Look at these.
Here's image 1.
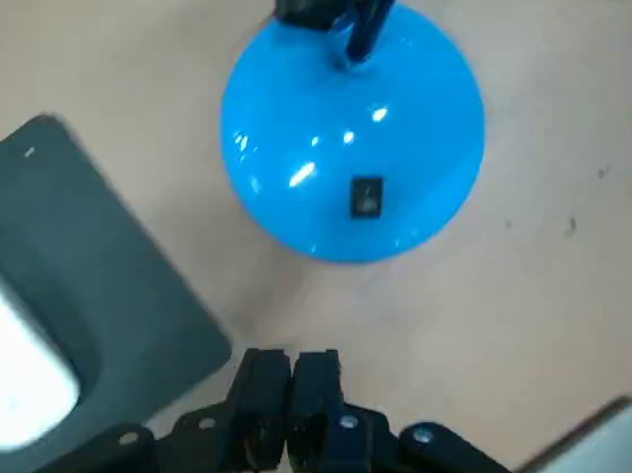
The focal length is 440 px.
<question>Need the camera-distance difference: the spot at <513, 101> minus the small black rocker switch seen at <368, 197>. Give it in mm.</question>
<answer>38 millimetres more distance.</answer>
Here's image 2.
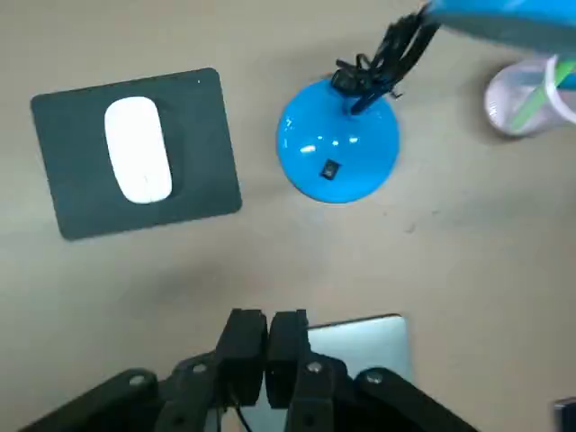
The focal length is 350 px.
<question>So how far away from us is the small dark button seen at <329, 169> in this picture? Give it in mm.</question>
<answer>I'd estimate 358 millimetres.</answer>
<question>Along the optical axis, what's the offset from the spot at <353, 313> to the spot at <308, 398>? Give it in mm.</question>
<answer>Roughly -330 millimetres.</answer>
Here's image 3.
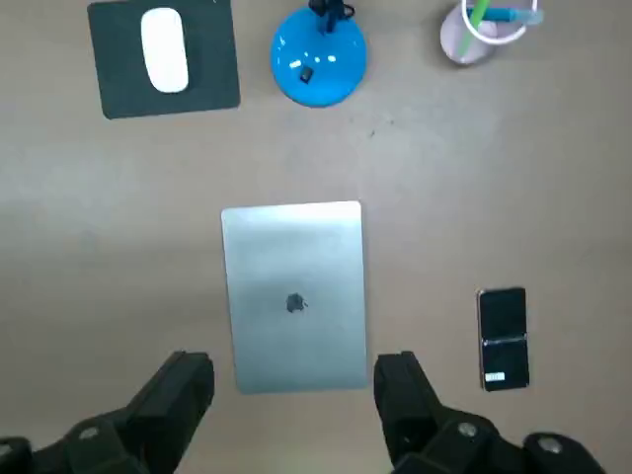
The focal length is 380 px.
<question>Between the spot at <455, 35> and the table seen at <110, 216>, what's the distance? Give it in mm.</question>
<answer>roughly 571 millimetres</answer>
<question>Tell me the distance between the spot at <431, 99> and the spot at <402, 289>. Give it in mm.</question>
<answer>Best guess: 287 millimetres.</answer>
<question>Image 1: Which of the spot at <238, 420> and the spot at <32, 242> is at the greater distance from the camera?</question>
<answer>The spot at <32, 242>, by depth.</answer>
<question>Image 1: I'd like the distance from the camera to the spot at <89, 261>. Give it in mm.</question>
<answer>About 224 millimetres.</answer>
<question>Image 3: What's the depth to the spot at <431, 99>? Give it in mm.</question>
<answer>The depth is 557 millimetres.</answer>
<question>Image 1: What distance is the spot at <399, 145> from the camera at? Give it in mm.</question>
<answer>Depth: 219 millimetres.</answer>
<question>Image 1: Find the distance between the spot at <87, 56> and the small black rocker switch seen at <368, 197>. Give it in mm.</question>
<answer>They're about 159 millimetres apart.</answer>
